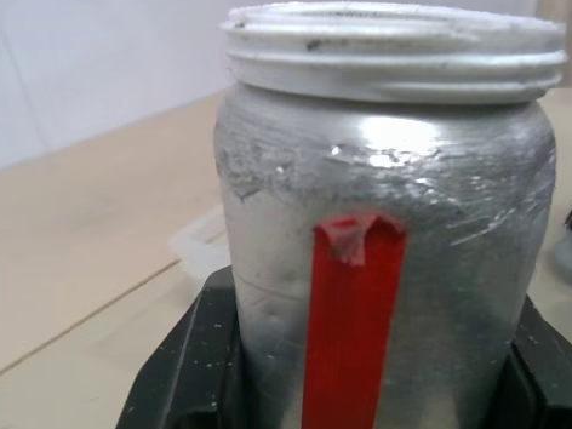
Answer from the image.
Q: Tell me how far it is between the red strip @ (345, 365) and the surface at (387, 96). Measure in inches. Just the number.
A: 1.3
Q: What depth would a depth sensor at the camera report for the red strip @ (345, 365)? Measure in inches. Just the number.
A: 2.2
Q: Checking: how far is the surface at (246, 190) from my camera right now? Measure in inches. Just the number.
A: 2.4
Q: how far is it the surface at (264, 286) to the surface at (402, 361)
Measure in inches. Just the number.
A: 0.8
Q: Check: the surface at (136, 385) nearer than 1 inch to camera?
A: no
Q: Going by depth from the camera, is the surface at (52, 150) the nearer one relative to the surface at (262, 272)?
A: no
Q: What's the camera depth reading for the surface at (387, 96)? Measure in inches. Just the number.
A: 2.1
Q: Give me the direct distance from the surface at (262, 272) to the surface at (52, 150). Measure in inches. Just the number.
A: 25.6
